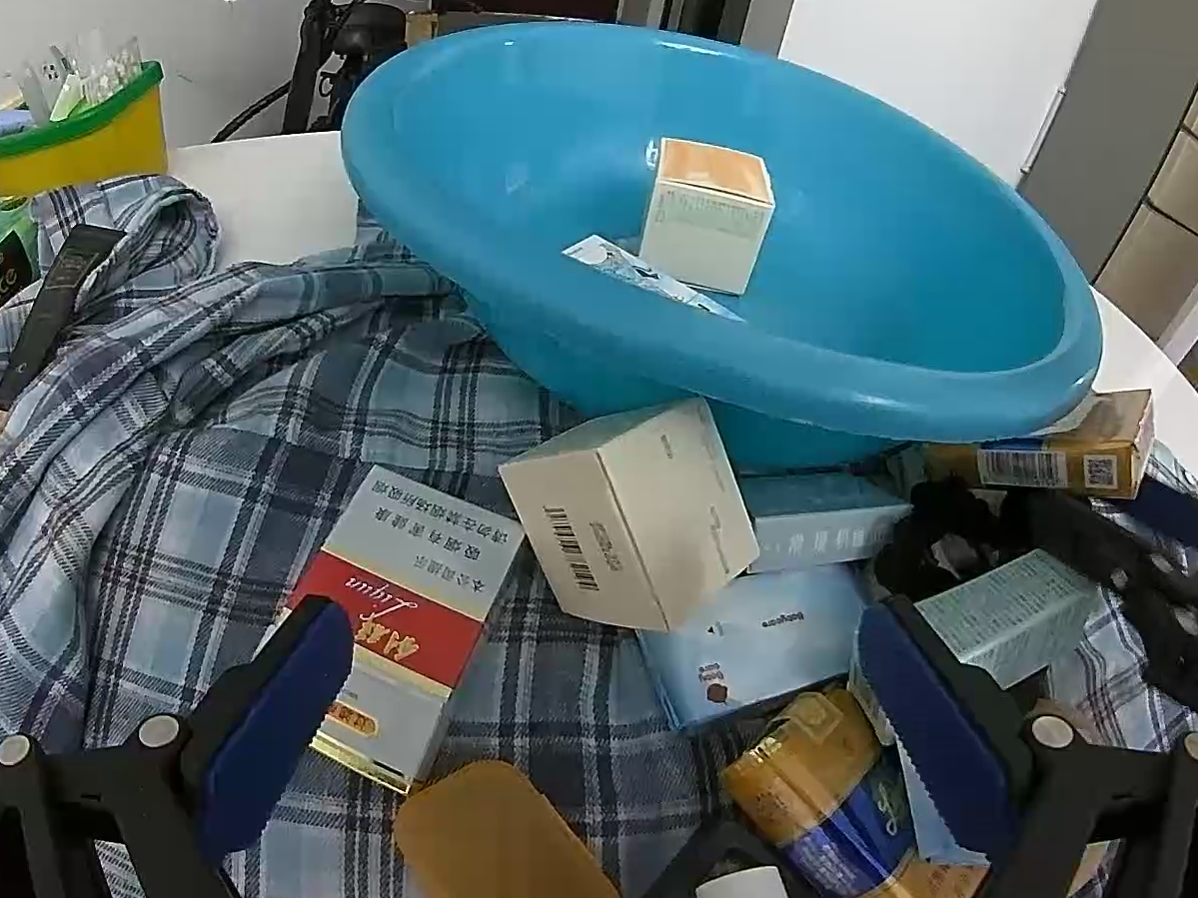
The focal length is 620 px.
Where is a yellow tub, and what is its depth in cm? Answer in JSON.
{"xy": [117, 137], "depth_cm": 25.3}
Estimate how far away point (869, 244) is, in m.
0.350
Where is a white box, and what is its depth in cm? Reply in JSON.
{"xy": [633, 515], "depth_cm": 14.6}
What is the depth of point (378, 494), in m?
0.182
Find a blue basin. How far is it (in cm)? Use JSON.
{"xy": [910, 304], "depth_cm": 32.0}
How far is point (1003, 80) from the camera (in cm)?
129.3
